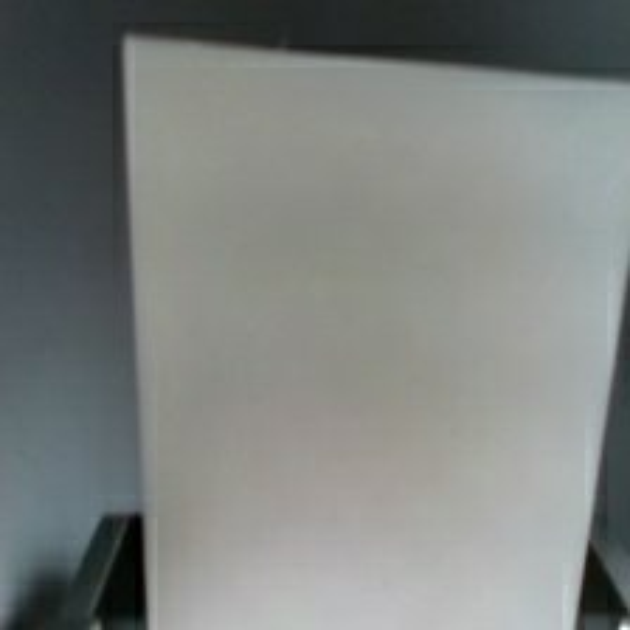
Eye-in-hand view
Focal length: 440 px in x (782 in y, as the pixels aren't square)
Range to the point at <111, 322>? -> About 14.8 cm.
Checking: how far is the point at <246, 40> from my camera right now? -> About 13.2 cm.
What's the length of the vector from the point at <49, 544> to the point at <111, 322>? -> About 5.8 cm.
